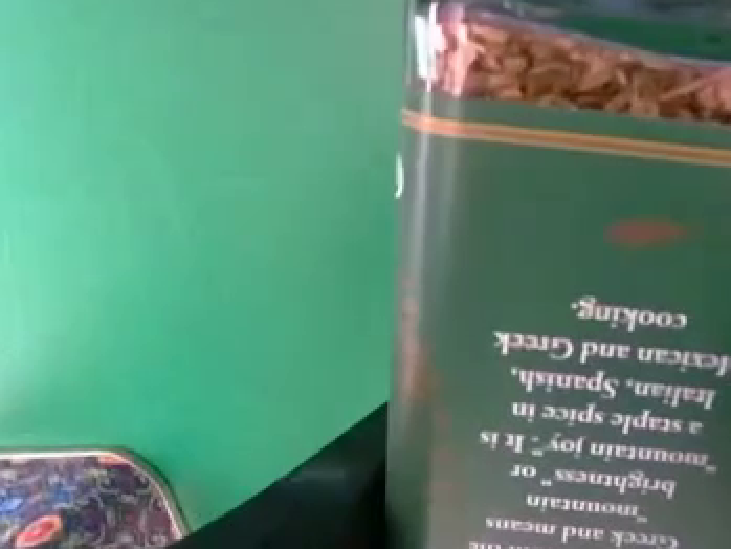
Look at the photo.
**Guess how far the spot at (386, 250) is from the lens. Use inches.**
Roughly 4.3 in.

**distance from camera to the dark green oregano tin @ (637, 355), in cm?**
Somewhere near 5.6 cm.

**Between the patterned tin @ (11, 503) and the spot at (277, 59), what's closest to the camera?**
The spot at (277, 59) is nearer.

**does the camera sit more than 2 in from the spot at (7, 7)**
yep

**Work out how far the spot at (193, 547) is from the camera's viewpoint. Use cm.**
Its depth is about 6.4 cm.

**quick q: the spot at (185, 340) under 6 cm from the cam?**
nope

